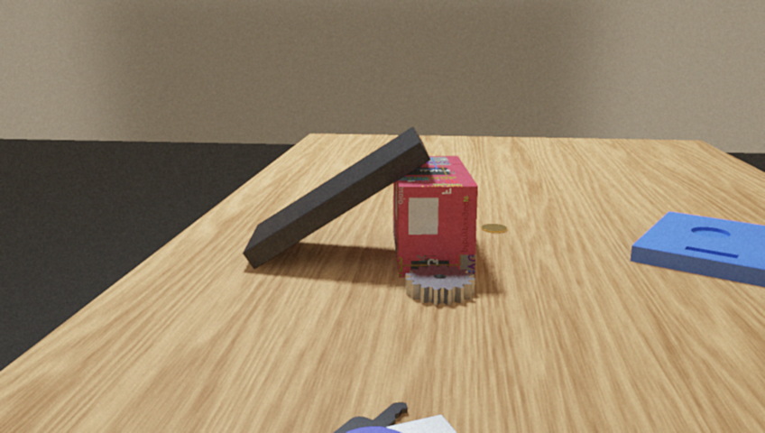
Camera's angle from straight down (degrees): 74
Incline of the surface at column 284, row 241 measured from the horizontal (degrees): 90
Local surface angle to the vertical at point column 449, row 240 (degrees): 0
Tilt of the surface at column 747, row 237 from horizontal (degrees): 0
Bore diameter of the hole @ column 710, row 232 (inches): 1
